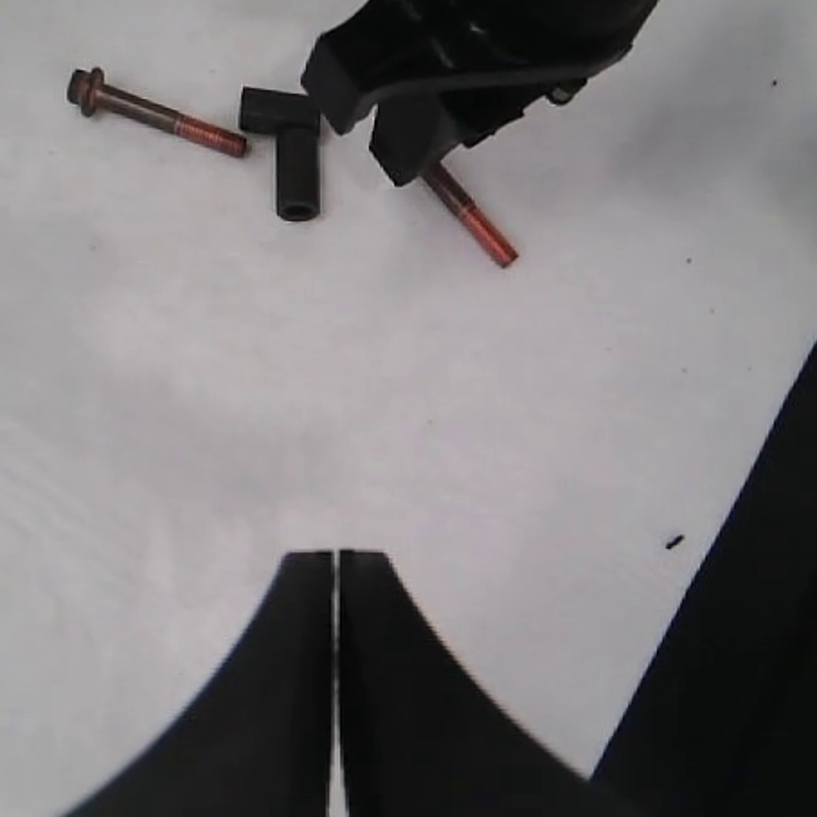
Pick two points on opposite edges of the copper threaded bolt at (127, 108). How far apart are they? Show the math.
Actual span ≈ 6.7 cm
Endpoints: (71, 82), (224, 154)
Apparent span = √((224 - 71)² + (154 - 82)²) = 169 px
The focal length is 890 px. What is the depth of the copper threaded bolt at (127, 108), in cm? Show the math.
Depth = focal length × actual span / apparent span = 890 × 6.7 / 169 = 35.3 cm
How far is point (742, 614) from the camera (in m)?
0.34
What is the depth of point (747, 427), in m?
0.36
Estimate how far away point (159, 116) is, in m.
0.36
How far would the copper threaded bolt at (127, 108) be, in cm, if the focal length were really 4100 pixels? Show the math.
Depth = focal length × actual span / apparent span = 4100 × 6.7 / 169 = 162.5 cm
